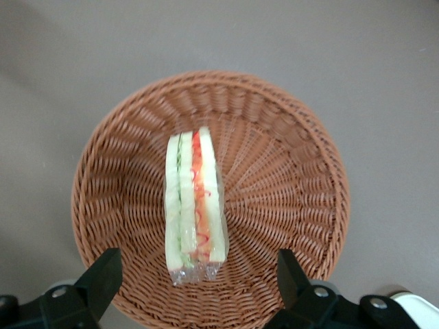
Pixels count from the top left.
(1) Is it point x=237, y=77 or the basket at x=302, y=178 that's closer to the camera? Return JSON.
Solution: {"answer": "point x=237, y=77"}
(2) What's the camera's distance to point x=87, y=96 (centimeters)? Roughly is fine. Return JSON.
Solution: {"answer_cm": 32}
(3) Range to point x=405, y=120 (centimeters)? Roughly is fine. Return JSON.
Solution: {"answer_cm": 33}
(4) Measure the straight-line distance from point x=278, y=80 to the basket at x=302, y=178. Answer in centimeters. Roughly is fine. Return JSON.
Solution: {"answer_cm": 12}
